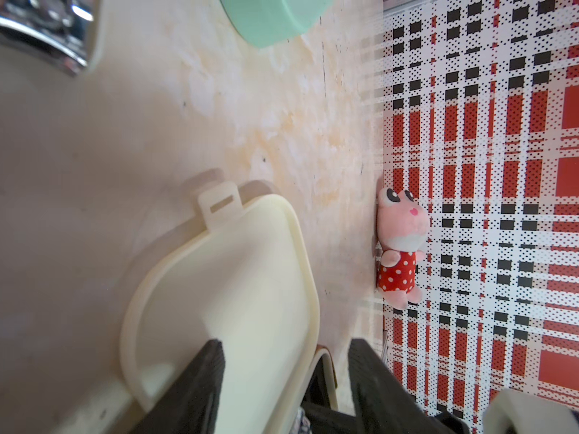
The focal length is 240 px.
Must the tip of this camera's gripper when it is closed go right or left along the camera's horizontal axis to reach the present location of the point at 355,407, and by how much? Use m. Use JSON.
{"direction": "right", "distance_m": 0.026}

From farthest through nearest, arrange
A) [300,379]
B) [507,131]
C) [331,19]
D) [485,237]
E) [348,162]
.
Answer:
[485,237]
[507,131]
[348,162]
[331,19]
[300,379]

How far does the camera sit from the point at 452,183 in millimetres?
536

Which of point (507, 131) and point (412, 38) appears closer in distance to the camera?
point (507, 131)

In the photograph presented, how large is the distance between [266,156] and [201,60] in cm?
5.5

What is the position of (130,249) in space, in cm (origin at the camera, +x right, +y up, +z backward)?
(-4.9, -0.9, -7.4)

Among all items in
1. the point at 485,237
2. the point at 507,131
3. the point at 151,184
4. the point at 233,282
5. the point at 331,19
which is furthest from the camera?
the point at 485,237

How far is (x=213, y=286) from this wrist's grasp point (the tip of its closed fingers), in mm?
38

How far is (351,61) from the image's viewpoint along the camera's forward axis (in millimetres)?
291

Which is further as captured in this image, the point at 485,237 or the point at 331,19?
the point at 485,237

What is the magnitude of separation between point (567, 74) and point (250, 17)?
616mm

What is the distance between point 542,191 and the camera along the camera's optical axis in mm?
472

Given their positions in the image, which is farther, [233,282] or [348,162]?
[348,162]

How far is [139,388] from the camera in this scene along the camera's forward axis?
0.077 meters

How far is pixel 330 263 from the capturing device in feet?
0.786

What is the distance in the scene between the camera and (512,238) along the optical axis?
1.653 ft

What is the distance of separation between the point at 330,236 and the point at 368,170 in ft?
0.638

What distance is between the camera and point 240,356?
12.2 cm

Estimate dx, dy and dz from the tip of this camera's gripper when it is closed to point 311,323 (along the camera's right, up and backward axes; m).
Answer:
(0.020, -0.030, -0.099)

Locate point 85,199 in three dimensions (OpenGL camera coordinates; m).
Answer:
(-0.054, 0.004, -0.063)

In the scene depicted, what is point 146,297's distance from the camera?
0.079 m

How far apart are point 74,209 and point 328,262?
0.201 metres

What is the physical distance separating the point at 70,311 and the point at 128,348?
0.021 m

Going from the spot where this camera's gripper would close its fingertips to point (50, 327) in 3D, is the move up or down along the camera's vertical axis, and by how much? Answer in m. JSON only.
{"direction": "up", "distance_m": 0.024}

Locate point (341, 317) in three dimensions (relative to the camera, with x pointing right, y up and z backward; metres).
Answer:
(0.059, -0.107, -0.280)

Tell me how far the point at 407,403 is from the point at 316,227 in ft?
0.482

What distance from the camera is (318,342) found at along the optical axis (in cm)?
21.9
